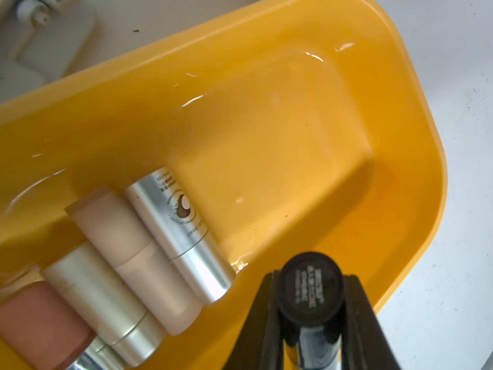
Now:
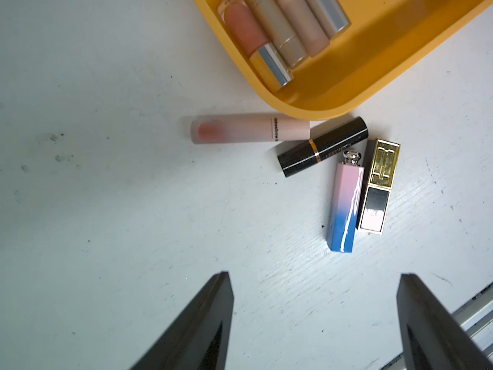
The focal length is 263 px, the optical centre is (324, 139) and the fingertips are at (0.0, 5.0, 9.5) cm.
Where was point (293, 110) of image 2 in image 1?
out of view
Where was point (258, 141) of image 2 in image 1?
out of view
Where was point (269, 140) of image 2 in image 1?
out of view
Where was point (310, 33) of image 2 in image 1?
[173, 305]
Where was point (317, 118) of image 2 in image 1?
out of view
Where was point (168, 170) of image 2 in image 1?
out of view
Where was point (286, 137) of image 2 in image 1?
out of view
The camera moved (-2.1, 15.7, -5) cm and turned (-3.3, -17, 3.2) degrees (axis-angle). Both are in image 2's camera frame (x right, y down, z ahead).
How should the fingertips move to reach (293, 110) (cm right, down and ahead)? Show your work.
In image 1: out of view, so can't triangulate
Depth ≈ 16.3 cm
Right of the camera = (x − centre x) × depth / focal length = (293 − 324) × 16.3 / 263 = -1.9 cm
Down from the camera = (y − centre y) × depth / focal length = (110 − 139) × 16.3 / 263 = -1.8 cm
Offset = (right, down, depth) − fingertips = (-1.9, -1.8, 16.3) − (0.0, 5.0, 9.5) = (-1.9, -6.8, 6.8) cm
Between the fingers? no
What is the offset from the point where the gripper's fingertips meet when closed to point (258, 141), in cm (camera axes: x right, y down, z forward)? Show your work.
In image 1: out of view, so can't triangulate
Depth ≈ 21.2 cm
Right of the camera = (x − centre x) × depth / focal length = (258 − 324) × 21.2 / 263 = -5.3 cm
Down from the camera = (y − centre y) × depth / focal length = (141 − 139) × 21.2 / 263 = 0.2 cm
Offset = (right, down, depth) − fingertips = (-5.3, 0.2, 21.2) − (0.0, 5.0, 9.5) = (-5.3, -4.8, 11.7) cm
Between the fingers? no
